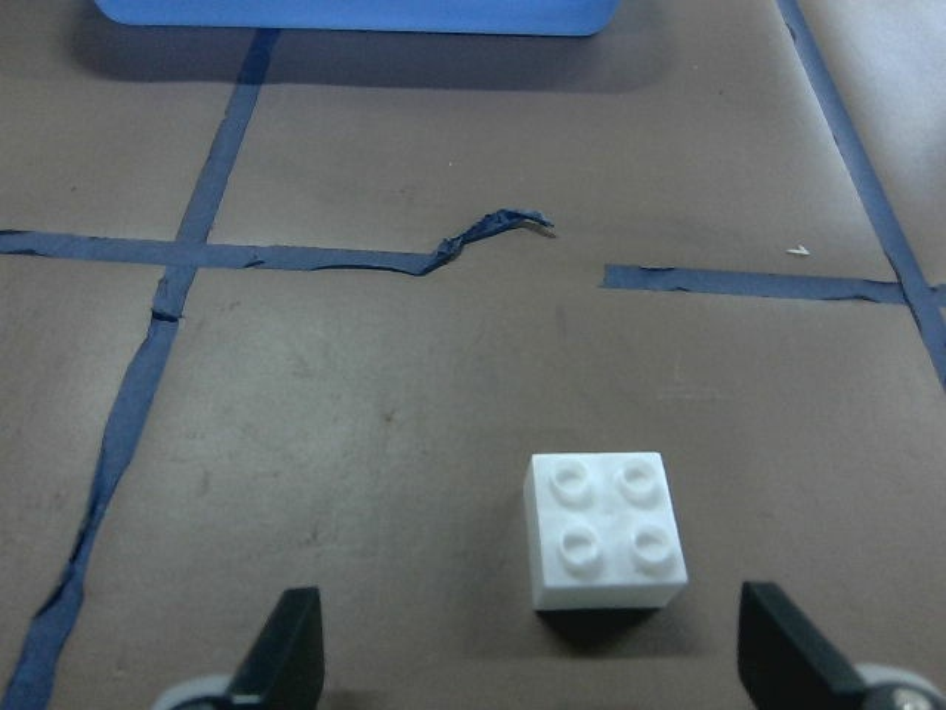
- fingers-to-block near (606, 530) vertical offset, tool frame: 1.9 cm up.
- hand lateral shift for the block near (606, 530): 1.7 cm right.
